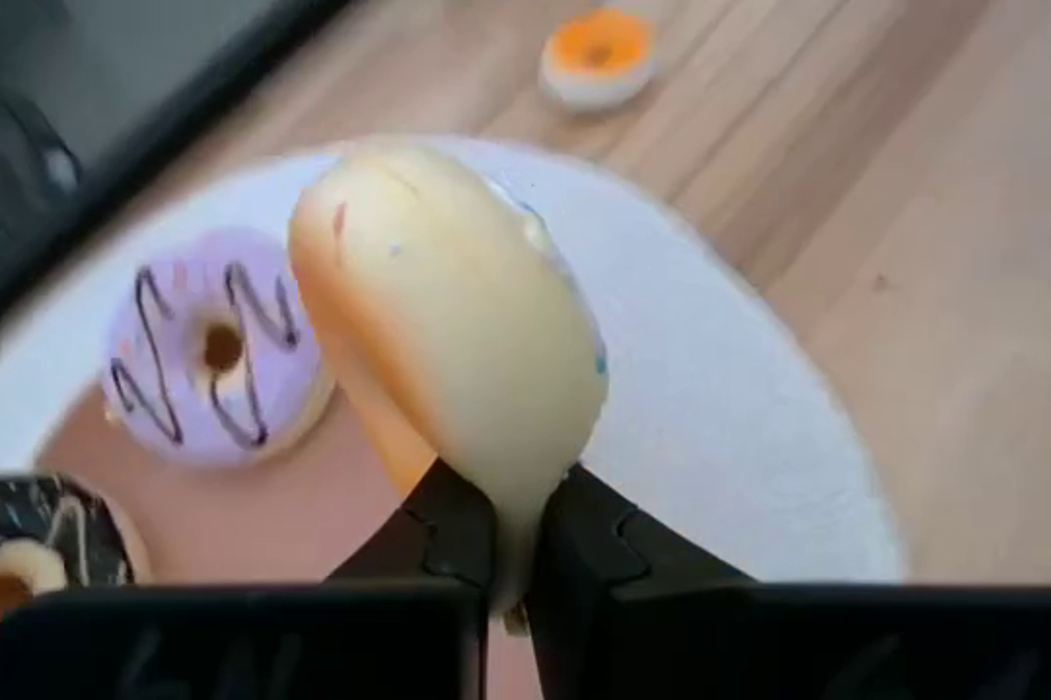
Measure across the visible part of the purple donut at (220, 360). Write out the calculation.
Physical size: about 7.6 cm
Edge pixels: (171, 254), (244, 465)
Apparent size = sqrt((244 - 171)^2 + (465 - 254)^2) = 223 px
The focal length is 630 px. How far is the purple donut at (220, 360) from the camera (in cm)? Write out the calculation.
Distance = focal length * physical size / apparent size = 630 * 7.6 / 223 = 21.5 cm
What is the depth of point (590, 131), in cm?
27.5
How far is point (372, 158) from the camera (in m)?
0.099
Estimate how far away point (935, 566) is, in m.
0.173
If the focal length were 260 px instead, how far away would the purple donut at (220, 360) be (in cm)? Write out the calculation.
Distance = focal length * physical size / apparent size = 260 * 7.6 / 223 = 8.9 cm
